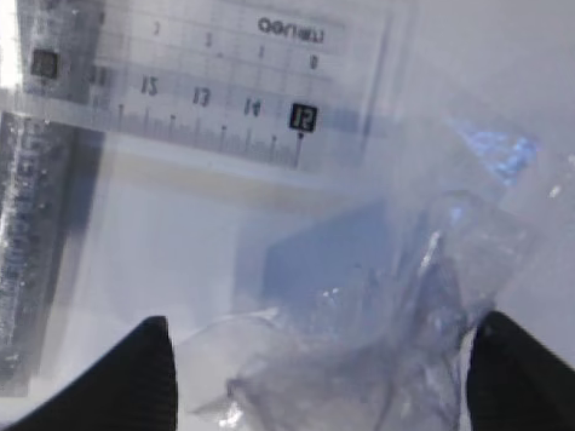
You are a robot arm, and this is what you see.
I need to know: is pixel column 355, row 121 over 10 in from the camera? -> no
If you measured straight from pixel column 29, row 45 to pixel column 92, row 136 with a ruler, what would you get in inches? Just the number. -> 0.9
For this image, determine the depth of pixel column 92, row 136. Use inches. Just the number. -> 5.4
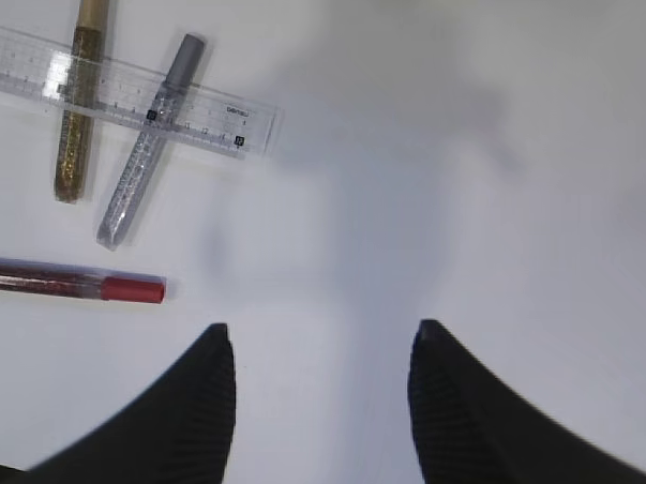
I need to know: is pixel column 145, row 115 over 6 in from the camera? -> yes
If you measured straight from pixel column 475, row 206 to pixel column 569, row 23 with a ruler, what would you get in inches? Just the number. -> 4.9
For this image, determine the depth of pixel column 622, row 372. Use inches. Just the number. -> 13.4
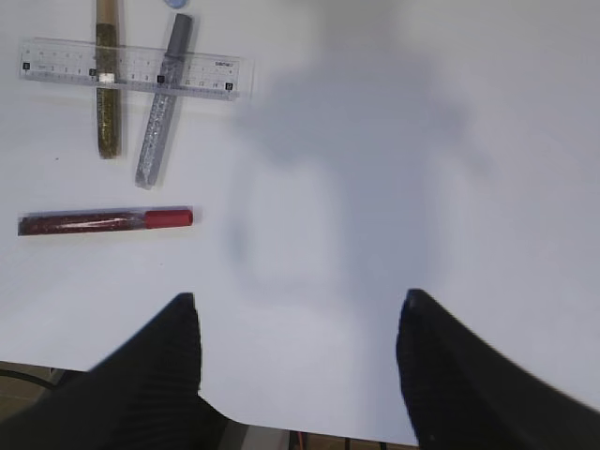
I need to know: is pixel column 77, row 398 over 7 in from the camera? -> no
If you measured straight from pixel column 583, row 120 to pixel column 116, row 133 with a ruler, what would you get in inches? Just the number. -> 13.7
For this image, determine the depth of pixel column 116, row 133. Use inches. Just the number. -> 13.7
